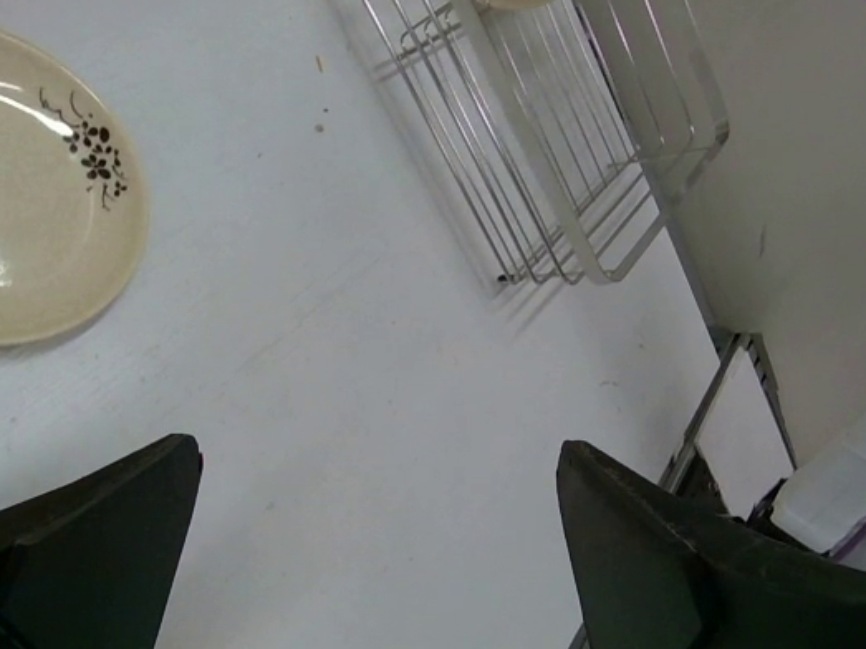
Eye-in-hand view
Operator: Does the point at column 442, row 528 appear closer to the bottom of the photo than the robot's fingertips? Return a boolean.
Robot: True
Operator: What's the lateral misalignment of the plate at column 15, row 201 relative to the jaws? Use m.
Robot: 0.186 metres left
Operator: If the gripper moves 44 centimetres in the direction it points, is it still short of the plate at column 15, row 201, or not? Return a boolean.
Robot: False
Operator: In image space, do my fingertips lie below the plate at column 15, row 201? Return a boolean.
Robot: True
